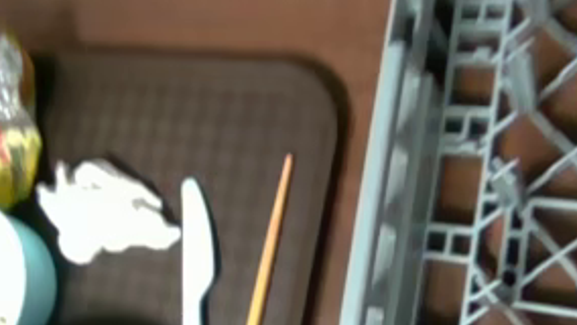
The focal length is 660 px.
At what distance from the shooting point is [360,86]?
0.419 metres

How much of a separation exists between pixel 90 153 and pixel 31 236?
0.240 feet

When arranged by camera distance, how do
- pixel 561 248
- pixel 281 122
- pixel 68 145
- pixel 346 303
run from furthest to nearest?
pixel 68 145 > pixel 281 122 > pixel 561 248 > pixel 346 303

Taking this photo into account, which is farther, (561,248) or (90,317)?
(90,317)

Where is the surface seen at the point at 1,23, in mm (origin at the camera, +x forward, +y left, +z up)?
(554, 237, 114)

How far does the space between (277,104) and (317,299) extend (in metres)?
0.128

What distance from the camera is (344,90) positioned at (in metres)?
0.422

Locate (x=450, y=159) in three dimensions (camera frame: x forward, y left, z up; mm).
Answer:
(382, -92, 1)

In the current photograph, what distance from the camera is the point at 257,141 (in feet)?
1.421

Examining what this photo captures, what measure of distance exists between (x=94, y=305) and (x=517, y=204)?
286mm

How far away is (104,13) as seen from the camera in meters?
0.513

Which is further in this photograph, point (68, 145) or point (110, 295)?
point (68, 145)

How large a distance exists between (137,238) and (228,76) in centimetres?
12.5

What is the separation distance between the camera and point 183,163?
451 mm

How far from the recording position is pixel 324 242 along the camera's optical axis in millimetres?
401

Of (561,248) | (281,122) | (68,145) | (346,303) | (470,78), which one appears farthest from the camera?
(68,145)

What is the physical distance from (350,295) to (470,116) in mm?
141

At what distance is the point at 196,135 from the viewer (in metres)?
0.452

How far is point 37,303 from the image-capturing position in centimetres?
43.9

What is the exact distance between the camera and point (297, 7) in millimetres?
450

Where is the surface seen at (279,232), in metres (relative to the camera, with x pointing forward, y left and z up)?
(0.410, 0.006, -0.044)

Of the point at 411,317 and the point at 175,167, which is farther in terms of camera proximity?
the point at 175,167

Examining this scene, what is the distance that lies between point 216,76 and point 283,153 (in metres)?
0.077
